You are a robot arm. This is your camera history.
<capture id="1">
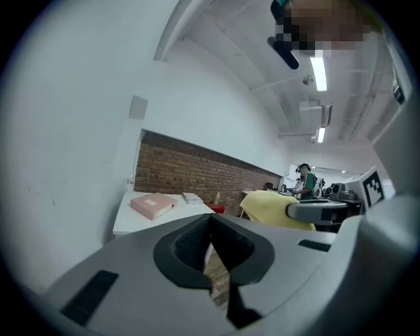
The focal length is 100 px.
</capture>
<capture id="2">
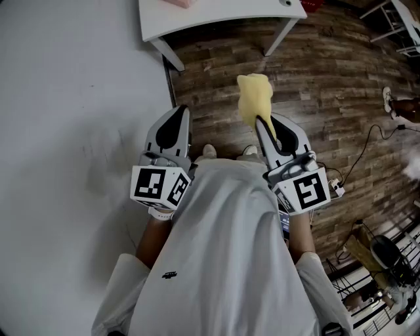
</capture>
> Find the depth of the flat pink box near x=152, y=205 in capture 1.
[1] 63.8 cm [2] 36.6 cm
1
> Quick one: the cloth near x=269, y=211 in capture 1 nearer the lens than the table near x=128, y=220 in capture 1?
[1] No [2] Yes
2
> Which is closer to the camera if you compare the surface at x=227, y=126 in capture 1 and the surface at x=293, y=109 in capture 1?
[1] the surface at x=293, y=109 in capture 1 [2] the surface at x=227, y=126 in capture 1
2
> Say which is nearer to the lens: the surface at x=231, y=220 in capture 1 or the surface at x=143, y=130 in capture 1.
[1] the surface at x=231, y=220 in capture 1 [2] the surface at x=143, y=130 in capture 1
1
